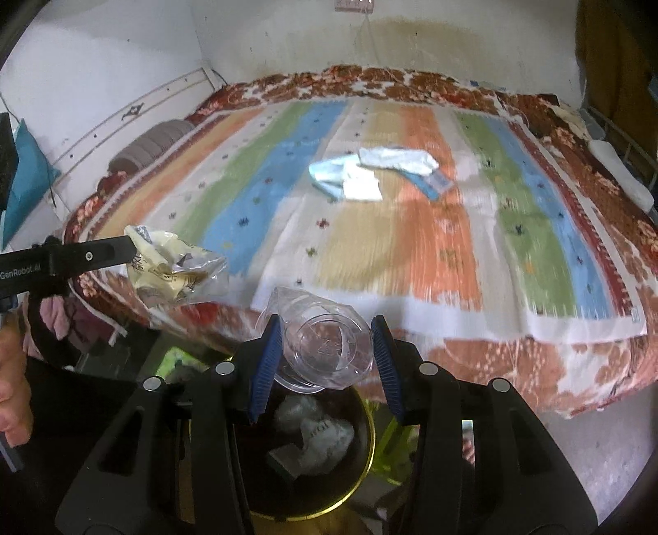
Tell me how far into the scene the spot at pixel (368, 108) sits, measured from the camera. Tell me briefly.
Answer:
About 0.735 meters from the camera.
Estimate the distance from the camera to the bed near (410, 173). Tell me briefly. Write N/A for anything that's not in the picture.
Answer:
Somewhere near 0.437 meters.
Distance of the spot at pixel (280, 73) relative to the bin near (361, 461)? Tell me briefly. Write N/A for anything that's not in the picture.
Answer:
Just about 1.561 meters.
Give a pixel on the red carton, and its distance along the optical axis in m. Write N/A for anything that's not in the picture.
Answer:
N/A
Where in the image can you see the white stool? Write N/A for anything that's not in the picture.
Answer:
N/A
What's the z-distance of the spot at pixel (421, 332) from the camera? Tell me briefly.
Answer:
Looks like 0.255 meters.
